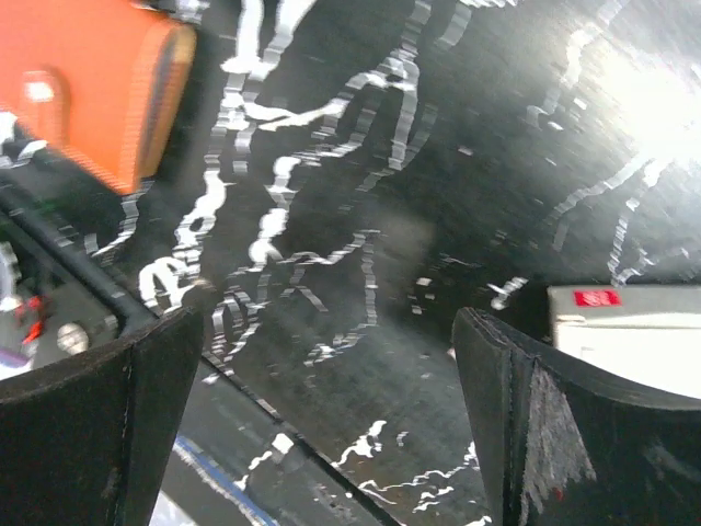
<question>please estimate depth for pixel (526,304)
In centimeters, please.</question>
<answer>16.2 centimeters</answer>
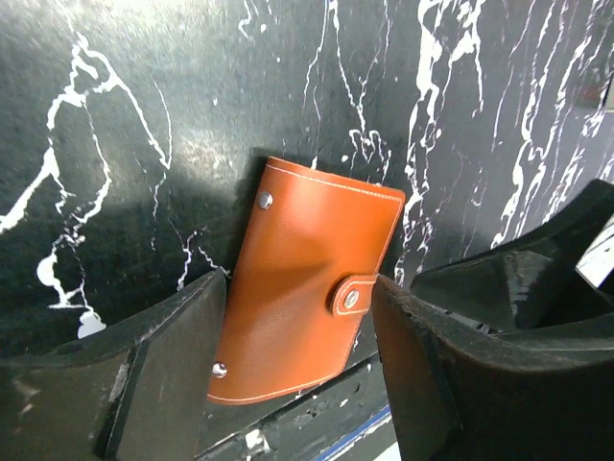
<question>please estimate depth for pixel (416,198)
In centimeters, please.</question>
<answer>21.8 centimeters</answer>
